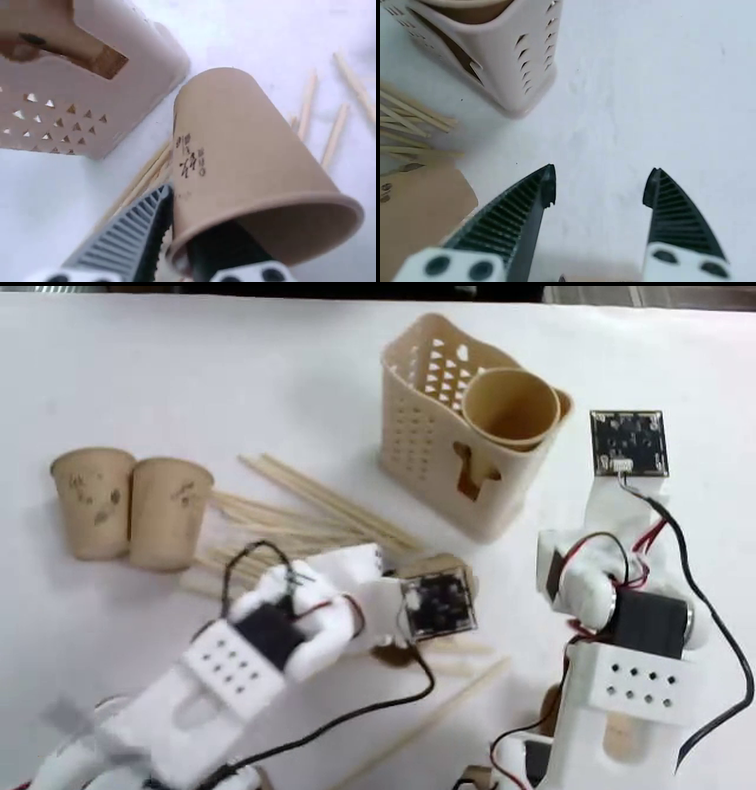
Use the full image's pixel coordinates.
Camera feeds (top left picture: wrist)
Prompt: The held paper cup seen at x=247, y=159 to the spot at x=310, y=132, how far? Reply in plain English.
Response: The 3D distance between the held paper cup seen at x=247, y=159 and the spot at x=310, y=132 comes to 4.2 inches.

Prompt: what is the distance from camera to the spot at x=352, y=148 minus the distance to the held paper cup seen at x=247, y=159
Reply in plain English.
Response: The distance from the camera to the spot at x=352, y=148 exceeds that to the held paper cup seen at x=247, y=159 by 2.9 inches.

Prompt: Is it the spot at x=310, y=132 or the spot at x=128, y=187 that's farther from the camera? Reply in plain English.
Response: When the spot at x=310, y=132 and the spot at x=128, y=187 are compared by camera distance, the farther is the spot at x=128, y=187.

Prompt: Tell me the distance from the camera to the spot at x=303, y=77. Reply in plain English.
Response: The spot at x=303, y=77 appears at a camera distance of 7.5 inches.

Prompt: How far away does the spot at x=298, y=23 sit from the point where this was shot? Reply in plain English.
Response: The z-distance from the camera to the spot at x=298, y=23 is 7.8 inches.

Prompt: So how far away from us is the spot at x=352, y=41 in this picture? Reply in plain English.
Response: The distance from the camera to the spot at x=352, y=41 is 7.0 inches.

